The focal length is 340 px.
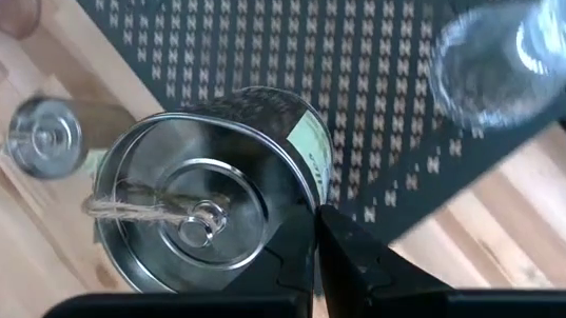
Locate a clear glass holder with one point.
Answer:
[513, 55]

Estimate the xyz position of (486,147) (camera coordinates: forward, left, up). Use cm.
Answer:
(19.2, -11.6, 0.6)

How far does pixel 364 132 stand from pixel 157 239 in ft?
0.43

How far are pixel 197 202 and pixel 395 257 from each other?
6.8 centimetres

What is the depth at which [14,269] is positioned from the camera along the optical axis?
16.45 inches

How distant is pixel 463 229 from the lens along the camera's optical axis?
32.3cm

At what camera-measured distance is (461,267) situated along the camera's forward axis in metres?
0.32

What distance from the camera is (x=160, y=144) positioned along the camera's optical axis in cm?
11.3

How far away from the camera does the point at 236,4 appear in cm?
21.3

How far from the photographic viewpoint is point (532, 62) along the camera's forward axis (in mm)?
182

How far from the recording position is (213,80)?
0.718 ft

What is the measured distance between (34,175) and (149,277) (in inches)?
9.77

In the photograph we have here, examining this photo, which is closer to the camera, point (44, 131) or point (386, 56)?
point (386, 56)

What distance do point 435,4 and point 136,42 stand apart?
0.617 feet

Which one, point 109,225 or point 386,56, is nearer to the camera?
point 109,225

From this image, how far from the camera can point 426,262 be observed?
0.33 meters

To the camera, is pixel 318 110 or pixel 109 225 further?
pixel 318 110

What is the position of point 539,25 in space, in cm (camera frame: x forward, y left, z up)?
(18.2, -13.9, 7.2)
